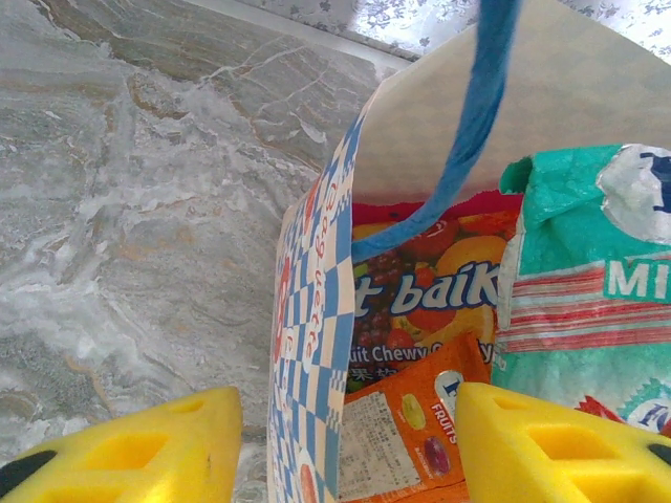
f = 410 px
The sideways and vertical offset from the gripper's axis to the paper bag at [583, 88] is 94 mm right and 61 mm up.
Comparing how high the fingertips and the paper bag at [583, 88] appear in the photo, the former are lower.
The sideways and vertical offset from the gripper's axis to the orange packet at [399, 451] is 29 mm right and 115 mm down.
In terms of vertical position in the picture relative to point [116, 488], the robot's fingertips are further up.
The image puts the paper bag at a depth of 161 mm.
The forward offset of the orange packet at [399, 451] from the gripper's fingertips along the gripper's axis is 80 mm.
